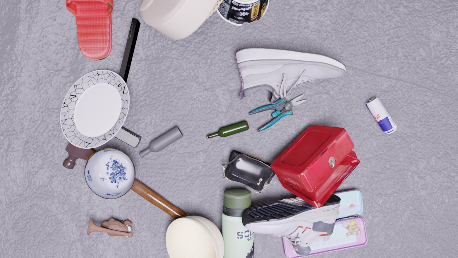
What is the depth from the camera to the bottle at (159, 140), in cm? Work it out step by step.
Edges: (139, 155), (180, 130)
Actual size across the line of sight ≈ 11.5 cm
Size in pixels = √((180 − 139)² + (155 − 130)²) = 48 px
Focal length ≈ 330 px
Depth = focal length × actual size ÷ size in pixels = 330 × 11.5 ÷ 48 = 79.1 cm
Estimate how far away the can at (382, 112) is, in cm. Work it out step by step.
Edges: (370, 98), (392, 132)
Actual size across the line of sight ≈ 10.2 cm
Size in pixels = √((392 − 370)² + (132 − 98)²) = 40 px
Depth = focal length × actual size ÷ size in pixels = 330 × 10.2 ÷ 40 = 84.1 cm
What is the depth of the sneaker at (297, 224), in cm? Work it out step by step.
Edges: (242, 221), (338, 214)
Actual size across the line of sight ≈ 22.0 cm
Size in pixels = √((338 − 242)² + (221 − 214)²) = 96 px
Depth = focal length × actual size ÷ size in pixels = 330 × 22.0 ÷ 96 = 75.6 cm
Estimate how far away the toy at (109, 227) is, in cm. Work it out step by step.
Edges: (88, 226), (131, 228)
Actual size across the line of sight ≈ 10.3 cm
Size in pixels = √((131 − 88)² + (228 − 226)²) = 43 px
Depth = focal length × actual size ÷ size in pixels = 330 × 10.3 ÷ 43 = 79.0 cm
